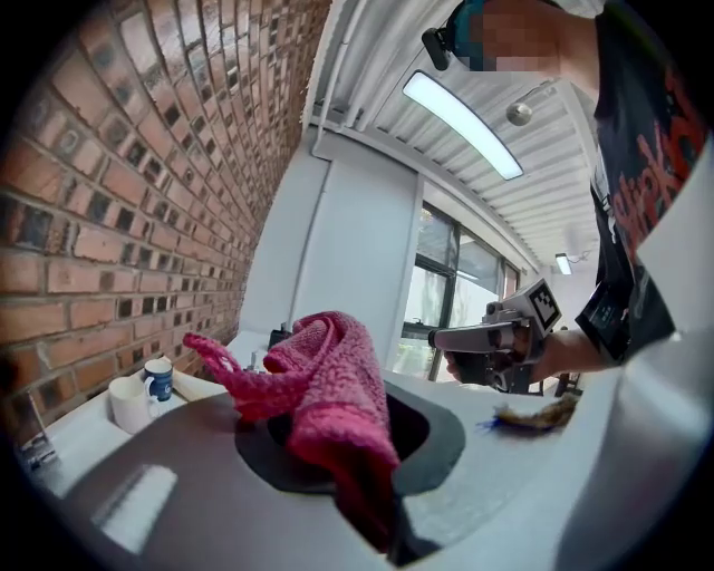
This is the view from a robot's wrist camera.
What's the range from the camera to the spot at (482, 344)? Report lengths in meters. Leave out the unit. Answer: 0.149
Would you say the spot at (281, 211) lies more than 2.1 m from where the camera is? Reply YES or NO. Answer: NO
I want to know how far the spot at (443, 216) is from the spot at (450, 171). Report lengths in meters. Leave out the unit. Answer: 0.657
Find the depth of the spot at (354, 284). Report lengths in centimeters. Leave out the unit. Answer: 141.7
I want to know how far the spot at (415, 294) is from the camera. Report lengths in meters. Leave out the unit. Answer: 2.053
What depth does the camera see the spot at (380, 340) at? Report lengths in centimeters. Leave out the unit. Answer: 149.2
